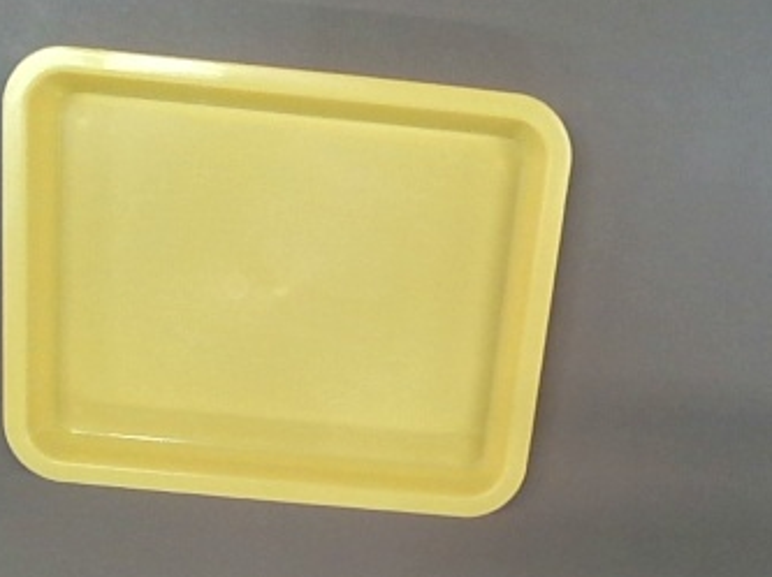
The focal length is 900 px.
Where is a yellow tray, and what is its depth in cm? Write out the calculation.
Location: (272, 283)
Edge pixels: (3, 259), (550, 313)
Span in the image = sqrt((550 - 3)^2 + (313 - 259)^2) = 550 px
Real span ≈ 33.6 cm
Depth = focal length * real span / span in the image = 900 * 33.6 / 550 = 55.0 cm
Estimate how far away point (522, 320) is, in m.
0.564
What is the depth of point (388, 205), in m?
0.564
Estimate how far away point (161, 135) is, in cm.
55.0
